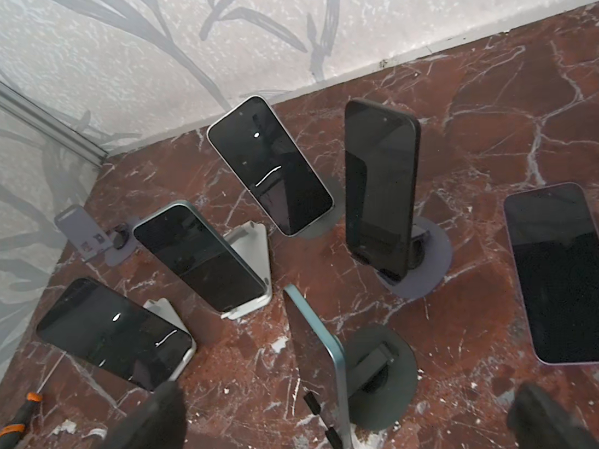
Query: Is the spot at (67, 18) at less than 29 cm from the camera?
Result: Nope.
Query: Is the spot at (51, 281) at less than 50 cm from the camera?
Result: Nope.
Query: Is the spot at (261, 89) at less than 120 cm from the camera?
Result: Yep.
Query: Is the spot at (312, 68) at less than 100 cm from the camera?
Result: Yep.
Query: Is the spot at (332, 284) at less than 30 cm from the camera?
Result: Nope.
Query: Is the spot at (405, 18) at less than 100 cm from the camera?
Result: Yep.
